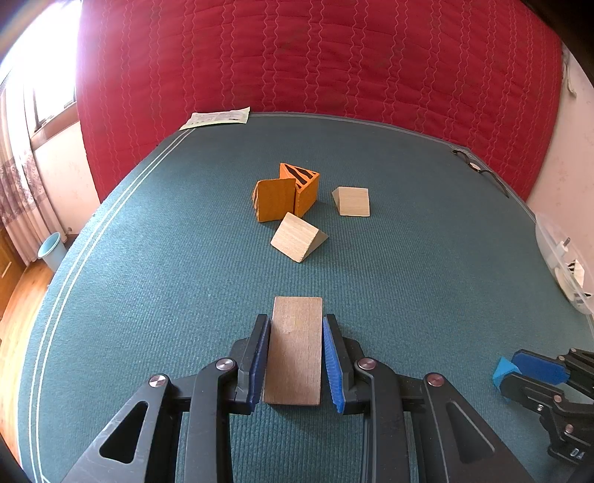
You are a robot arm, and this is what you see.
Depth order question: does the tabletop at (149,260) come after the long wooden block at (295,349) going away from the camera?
Yes
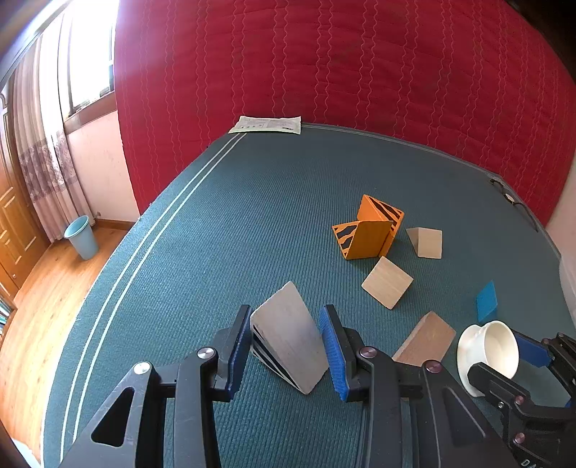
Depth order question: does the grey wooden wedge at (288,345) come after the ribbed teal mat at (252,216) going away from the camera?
No
